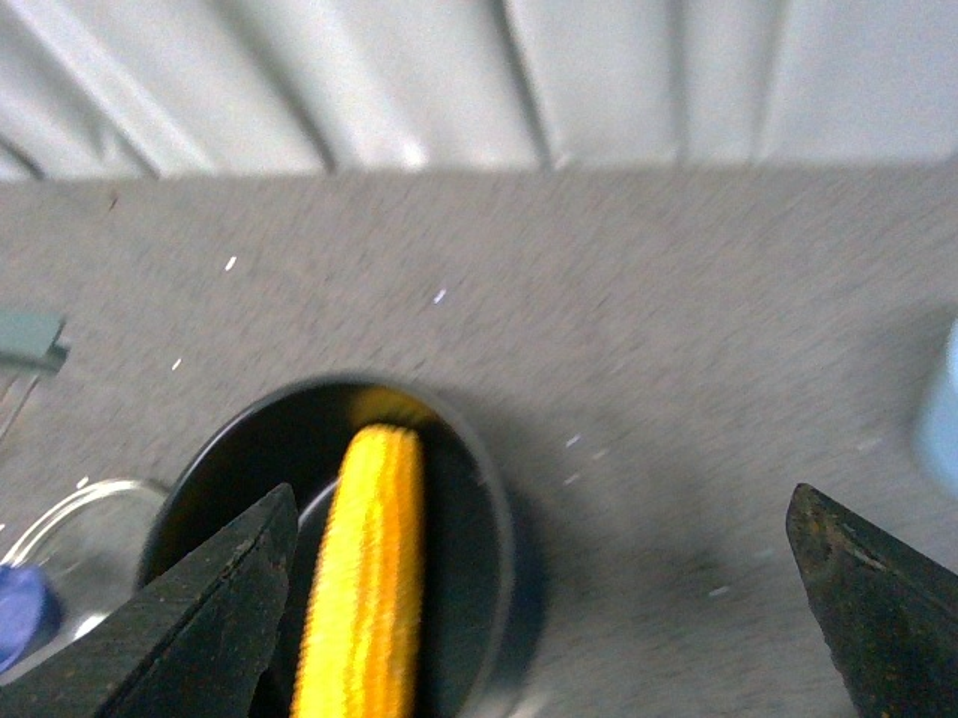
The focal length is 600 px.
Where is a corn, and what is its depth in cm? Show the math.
Pixel: (365, 582)
Edge pixels: (316, 569), (422, 578)
Span in pixels = sqrt((422 - 316)^2 + (578 - 569)^2) = 106 px
Actual span ≈ 5.3 cm
Distance = focal length * actual span / span in pixels = 600 * 5.3 / 106 = 30.0 cm
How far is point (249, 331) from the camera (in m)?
0.450
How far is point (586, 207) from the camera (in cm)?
41.4
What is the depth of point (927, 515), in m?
0.263
